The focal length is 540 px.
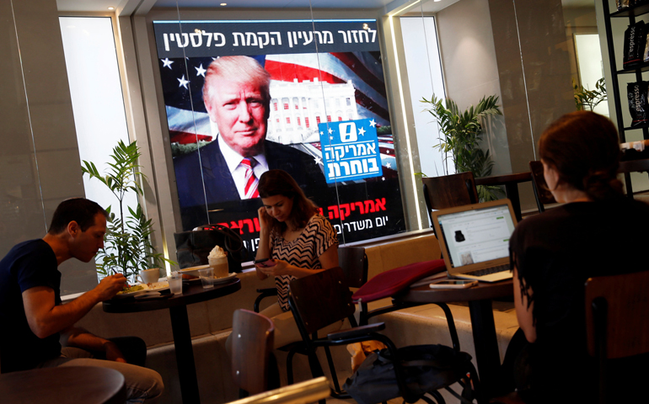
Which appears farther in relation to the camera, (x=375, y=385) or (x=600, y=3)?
(x=600, y=3)

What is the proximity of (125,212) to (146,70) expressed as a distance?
1.36 meters

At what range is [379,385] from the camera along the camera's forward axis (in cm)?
194

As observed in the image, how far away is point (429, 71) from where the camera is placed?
6.02 meters

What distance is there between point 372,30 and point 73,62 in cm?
300

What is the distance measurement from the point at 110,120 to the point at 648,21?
5.74 metres

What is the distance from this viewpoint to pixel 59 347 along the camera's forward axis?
7.44 feet

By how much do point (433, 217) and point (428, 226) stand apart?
12.4ft

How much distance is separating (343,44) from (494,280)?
14.3 ft

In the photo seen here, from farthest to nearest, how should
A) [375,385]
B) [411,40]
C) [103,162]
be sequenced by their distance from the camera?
[411,40], [103,162], [375,385]

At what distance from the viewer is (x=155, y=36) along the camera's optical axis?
5.07 m

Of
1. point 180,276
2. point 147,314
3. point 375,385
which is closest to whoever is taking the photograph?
point 375,385

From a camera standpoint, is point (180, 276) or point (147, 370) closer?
point (147, 370)

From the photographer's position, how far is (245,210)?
5348 millimetres

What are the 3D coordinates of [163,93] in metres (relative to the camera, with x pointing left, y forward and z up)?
(1.53, 5.09, 1.03)

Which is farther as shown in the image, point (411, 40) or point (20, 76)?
point (411, 40)

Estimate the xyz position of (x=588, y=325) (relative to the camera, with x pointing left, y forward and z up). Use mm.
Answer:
(-647, 1317, -303)

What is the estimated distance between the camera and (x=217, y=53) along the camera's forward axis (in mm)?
5250

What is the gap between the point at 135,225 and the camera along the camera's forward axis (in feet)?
16.2

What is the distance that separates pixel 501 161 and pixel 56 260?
17.5 feet

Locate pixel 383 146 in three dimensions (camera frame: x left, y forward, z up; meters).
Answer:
(-0.63, 5.79, 0.60)

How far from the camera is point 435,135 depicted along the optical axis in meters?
5.99

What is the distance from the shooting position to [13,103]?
391cm
